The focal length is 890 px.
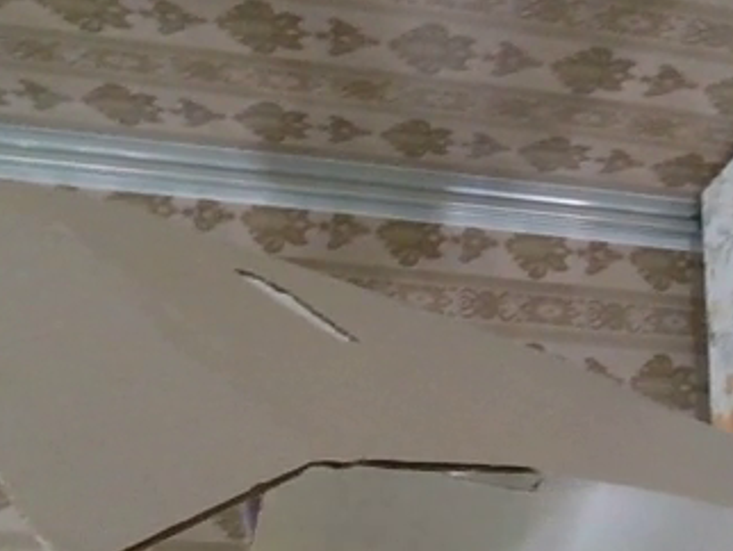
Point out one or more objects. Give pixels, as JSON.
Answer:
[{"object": "box", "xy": [533, 529]}]

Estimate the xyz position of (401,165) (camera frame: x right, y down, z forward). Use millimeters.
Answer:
(38, -111, 917)

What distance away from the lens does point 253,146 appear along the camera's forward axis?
0.912 m

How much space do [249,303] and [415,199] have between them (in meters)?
0.783

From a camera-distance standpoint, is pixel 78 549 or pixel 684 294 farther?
pixel 684 294

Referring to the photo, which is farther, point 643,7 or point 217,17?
point 217,17

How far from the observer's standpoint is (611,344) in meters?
0.897

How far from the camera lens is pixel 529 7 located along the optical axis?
67.2cm

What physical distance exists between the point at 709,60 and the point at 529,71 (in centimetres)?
14.9

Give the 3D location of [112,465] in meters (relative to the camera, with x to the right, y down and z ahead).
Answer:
(-0.025, 0.019, 0.093)

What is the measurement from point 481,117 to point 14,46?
396 millimetres

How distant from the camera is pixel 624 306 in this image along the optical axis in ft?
2.996

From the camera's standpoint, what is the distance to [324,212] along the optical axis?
3.079 ft

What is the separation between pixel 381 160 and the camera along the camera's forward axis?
91.6cm

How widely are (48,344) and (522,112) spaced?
72.9 centimetres

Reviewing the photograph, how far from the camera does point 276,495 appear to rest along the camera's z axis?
0.096m

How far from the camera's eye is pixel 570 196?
922 millimetres

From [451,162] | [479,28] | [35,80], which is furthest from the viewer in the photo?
[451,162]
